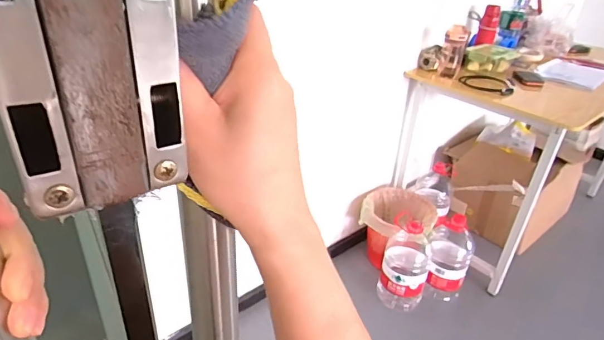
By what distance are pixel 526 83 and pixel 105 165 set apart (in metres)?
1.74

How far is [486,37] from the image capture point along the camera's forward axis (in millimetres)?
1744

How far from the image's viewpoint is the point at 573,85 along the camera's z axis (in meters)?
1.59

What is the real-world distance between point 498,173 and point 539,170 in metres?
0.40

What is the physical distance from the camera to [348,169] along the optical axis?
65.67 inches

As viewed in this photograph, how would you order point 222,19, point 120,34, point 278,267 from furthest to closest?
point 278,267
point 222,19
point 120,34

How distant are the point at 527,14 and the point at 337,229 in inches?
52.76

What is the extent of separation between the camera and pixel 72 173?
0.12 m

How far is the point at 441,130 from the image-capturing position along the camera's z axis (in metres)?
2.06

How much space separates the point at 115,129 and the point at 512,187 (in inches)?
72.50

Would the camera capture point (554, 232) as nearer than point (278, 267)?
No

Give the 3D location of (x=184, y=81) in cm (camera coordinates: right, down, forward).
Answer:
(-5.6, -4.2, 19.9)

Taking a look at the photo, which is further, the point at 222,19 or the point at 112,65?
the point at 222,19

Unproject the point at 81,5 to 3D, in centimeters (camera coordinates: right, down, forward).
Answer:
(-5.3, -3.9, 10.0)

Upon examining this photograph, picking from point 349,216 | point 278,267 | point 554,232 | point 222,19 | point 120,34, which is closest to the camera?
point 120,34

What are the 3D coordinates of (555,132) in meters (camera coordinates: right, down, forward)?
(0.791, -0.116, 1.306)

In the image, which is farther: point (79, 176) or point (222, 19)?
point (222, 19)

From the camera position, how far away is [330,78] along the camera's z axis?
158.2 centimetres

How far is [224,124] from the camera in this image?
0.20 metres

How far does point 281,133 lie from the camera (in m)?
0.21

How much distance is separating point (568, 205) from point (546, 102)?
30.44 inches

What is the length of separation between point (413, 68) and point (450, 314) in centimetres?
93.5

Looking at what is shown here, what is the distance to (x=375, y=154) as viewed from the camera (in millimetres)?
1714
